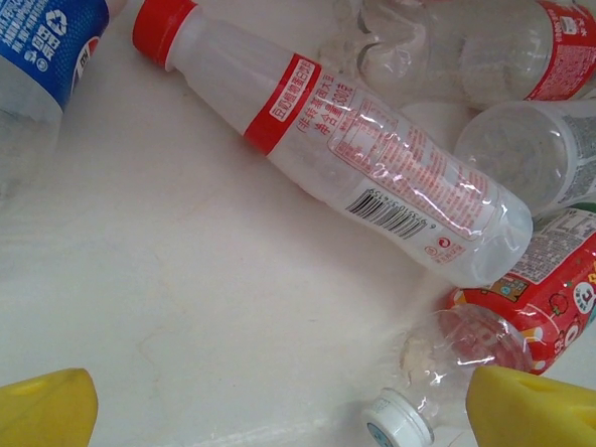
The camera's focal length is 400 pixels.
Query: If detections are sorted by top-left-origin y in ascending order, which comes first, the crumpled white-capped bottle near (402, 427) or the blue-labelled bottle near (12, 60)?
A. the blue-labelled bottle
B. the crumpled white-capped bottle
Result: A. the blue-labelled bottle
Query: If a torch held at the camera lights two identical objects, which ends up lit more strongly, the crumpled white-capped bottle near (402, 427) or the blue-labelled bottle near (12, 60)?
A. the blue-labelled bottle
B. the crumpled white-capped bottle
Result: A. the blue-labelled bottle
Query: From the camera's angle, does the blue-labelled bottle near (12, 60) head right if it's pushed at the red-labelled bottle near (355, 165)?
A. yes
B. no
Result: A. yes
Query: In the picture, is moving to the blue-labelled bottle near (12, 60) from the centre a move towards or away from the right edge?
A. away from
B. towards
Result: A. away from
